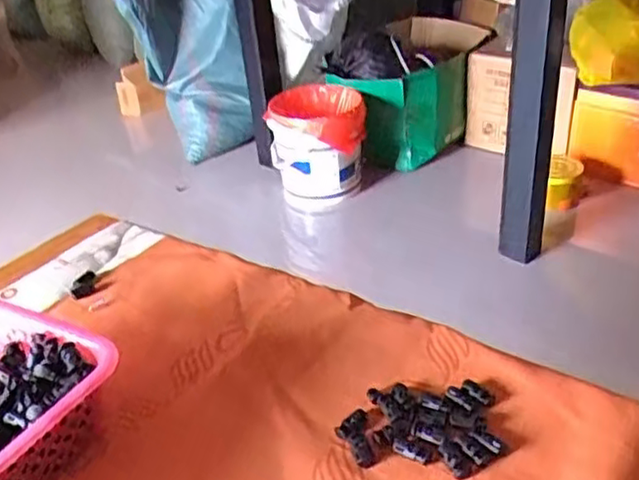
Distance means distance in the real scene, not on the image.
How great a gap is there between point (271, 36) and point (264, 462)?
4.987ft

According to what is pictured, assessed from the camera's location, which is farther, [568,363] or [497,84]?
[568,363]

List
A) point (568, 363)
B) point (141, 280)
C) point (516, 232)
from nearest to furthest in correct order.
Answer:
point (141, 280) → point (516, 232) → point (568, 363)

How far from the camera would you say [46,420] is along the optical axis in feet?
1.477

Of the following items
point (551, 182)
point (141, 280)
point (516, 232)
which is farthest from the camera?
point (551, 182)

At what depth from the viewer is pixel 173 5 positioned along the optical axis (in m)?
1.928

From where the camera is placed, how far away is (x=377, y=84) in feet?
5.846

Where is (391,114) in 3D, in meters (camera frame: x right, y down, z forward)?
(0.198, -0.347, 1.810)

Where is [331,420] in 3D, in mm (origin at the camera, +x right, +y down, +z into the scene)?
(9, 141, 512)

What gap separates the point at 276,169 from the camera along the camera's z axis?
1789 mm

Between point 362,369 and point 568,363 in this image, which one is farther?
point 568,363

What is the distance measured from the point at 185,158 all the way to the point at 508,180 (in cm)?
109.5

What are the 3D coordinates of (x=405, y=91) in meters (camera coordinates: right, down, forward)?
(0.233, -0.405, 1.780)

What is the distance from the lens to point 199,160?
2025mm

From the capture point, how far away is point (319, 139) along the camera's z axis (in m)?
1.648

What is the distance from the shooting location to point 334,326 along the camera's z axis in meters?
0.598

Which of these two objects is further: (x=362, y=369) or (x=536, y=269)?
(x=536, y=269)

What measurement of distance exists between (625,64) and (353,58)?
2.270ft

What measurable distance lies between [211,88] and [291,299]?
148.7 cm

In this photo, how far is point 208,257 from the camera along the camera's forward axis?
731mm

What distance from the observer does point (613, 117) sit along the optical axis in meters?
1.784

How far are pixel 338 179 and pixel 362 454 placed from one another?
4.270 feet

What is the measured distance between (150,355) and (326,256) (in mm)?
1338
